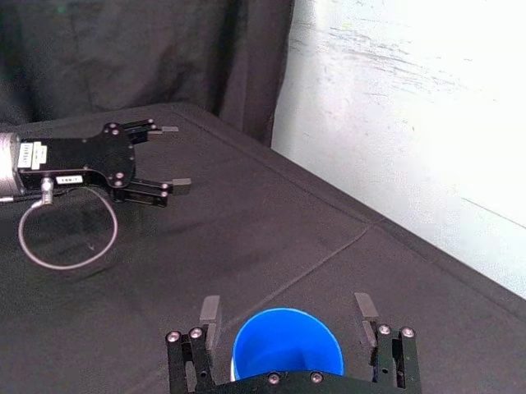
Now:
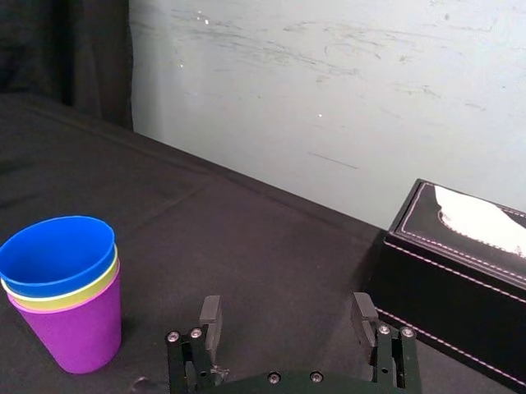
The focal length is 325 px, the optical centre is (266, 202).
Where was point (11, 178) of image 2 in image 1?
[182, 199]
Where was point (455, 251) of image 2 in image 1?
out of view
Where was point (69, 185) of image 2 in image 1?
[230, 214]
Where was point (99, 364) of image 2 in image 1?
out of view
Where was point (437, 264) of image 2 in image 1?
out of view
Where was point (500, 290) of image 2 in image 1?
out of view
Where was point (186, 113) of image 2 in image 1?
[324, 132]
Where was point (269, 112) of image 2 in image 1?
[423, 146]
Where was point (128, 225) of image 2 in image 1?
[290, 275]
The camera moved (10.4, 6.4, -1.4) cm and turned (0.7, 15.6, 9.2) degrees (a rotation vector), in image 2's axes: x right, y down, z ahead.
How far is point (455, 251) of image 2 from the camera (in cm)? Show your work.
Same point in image 1: out of view, so can't triangulate
Estimated depth ≈ 24.9 cm
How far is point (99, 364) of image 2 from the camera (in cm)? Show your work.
Same point in image 1: out of view, so can't triangulate
Estimated depth ≈ 23.4 cm
